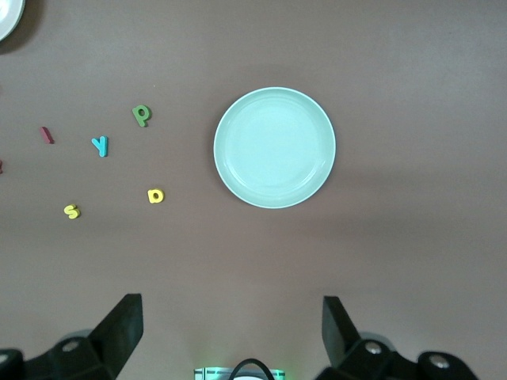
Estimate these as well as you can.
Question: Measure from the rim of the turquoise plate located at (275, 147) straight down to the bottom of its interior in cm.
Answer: ~2.0 centimetres

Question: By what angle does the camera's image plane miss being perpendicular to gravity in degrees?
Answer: ~17 degrees

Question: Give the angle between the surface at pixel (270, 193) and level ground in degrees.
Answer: ~24 degrees

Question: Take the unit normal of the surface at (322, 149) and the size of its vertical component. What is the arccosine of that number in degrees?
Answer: ~35 degrees

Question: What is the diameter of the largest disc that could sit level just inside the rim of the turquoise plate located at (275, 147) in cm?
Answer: ~18.7 centimetres

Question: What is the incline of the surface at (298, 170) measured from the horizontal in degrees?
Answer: ~3 degrees

